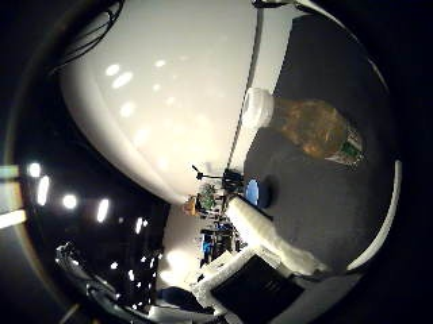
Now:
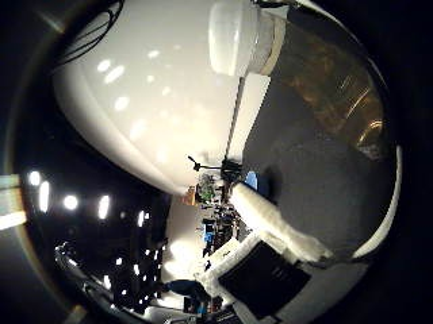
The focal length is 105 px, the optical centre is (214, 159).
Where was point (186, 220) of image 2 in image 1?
[184, 230]
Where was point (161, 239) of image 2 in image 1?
[158, 248]
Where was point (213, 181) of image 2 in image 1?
[214, 190]
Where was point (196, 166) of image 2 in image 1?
[199, 175]
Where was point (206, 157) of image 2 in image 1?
[208, 166]
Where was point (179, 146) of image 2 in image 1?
[181, 155]
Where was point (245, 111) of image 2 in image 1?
[248, 123]
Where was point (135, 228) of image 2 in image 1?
[133, 235]
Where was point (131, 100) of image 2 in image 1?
[138, 106]
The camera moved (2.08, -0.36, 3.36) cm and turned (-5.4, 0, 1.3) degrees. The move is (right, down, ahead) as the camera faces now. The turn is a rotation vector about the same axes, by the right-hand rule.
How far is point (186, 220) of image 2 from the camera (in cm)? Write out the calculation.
In image 1: (184, 230)
Lens distortion: too large to triangulate
Estimated depth ≈ 593.6 cm
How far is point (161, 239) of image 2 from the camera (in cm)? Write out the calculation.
In image 1: (158, 248)
Lens distortion: too large to triangulate
Estimated depth ≈ 517.9 cm
